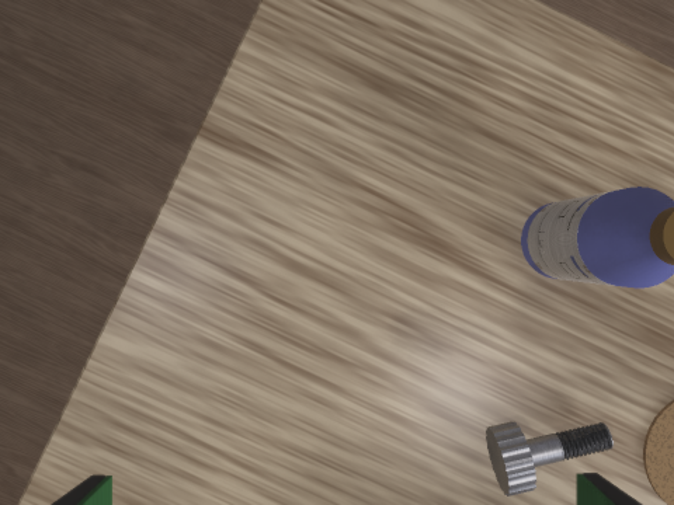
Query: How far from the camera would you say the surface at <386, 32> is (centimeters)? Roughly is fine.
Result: About 49 cm
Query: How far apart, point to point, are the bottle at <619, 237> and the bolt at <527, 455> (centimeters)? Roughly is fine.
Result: About 17 cm
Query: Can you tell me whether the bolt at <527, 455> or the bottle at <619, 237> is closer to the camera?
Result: The bottle
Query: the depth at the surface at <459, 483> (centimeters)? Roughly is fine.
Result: About 50 cm
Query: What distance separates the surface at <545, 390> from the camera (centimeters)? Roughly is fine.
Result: About 50 cm
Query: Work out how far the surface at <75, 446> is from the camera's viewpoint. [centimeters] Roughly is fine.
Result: About 48 cm
